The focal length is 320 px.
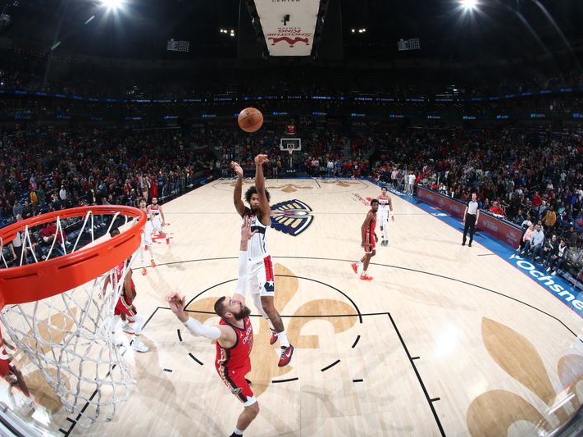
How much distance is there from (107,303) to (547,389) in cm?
491

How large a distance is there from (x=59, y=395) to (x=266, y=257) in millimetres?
2556

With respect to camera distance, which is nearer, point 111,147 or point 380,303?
point 380,303

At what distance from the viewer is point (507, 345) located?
468 centimetres

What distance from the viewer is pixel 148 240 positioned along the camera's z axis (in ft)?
24.9

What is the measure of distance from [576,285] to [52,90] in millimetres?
17306

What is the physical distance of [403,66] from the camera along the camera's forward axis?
2833 cm

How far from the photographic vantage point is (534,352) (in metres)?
4.51

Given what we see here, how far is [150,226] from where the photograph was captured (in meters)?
8.01

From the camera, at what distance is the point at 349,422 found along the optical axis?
3328mm

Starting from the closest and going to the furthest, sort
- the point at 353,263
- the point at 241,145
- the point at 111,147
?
the point at 353,263, the point at 111,147, the point at 241,145

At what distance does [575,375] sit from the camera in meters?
2.39

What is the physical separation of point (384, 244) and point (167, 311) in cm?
610

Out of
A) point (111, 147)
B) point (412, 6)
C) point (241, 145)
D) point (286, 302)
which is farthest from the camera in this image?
point (241, 145)

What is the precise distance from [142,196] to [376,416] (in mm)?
12430

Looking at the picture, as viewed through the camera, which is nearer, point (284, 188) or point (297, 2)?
point (297, 2)

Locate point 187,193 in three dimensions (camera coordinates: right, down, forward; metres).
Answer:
(-5.57, -1.31, 17.12)

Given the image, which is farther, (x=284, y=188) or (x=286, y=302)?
(x=284, y=188)

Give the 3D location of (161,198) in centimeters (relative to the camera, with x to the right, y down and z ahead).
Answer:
(-631, -96, 1557)

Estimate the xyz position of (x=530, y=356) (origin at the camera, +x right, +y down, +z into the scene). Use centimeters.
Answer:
(320, 184, 441)

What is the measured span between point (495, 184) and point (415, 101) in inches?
672

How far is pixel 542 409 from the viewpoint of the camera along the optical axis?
2.96 m

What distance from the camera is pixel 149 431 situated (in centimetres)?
321
